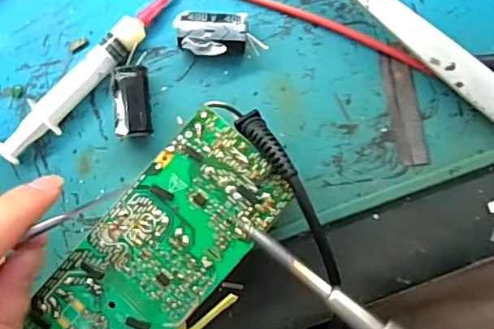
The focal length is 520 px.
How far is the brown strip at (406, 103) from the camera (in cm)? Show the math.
Edge pixels: (393, 58), (415, 166)
Physical size ≈ 5.0 cm
Size in pixels = √((415 − 393)² + (166 − 58)²) = 110 px
Depth = focal length × physical size / size in pixels = 520 × 5.0 / 110 = 23.6 cm
